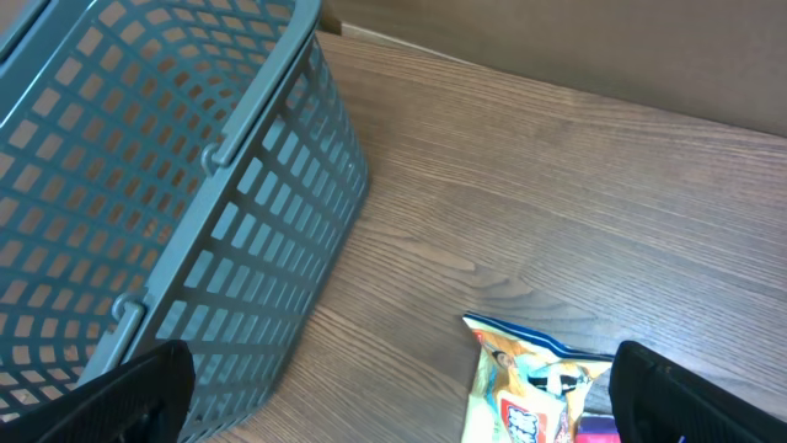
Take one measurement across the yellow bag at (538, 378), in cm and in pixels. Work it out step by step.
True span ≈ 11.5 cm
Edges: (475, 377), (595, 379)
Span in pixels = √((595 - 475)² + (379 - 377)²) = 120 px
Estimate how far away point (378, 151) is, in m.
0.542
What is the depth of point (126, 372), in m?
0.076
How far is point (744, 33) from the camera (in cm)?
34.9
